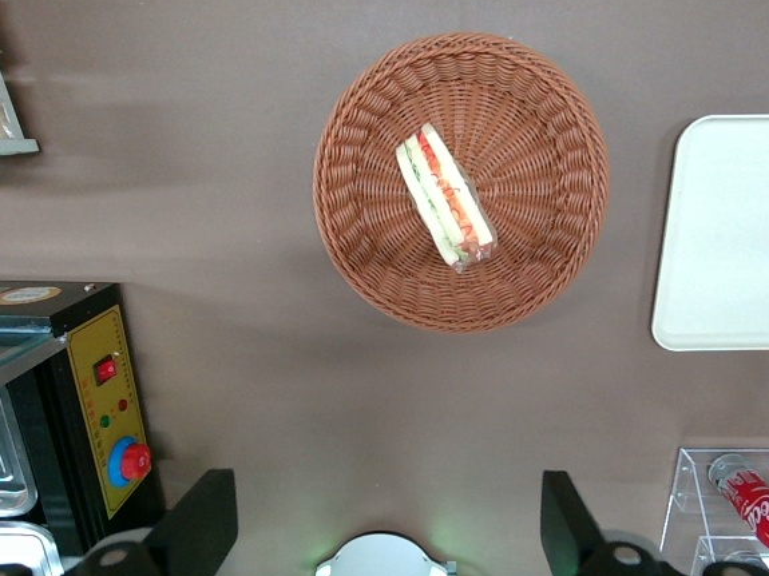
Is the sandwich's width bigger than 0.13 m?
No
The basket: how wide? Reply in plain English.
The physical width of the basket comes out to 0.291 m.
closest to cam between the sandwich and the tray? Reply in plain English.
The sandwich and the tray differ in depth, and the closer of them is the sandwich.
Checking: how far is the basket from my camera right now? Reply in plain English.
The depth at the basket is 0.538 m.
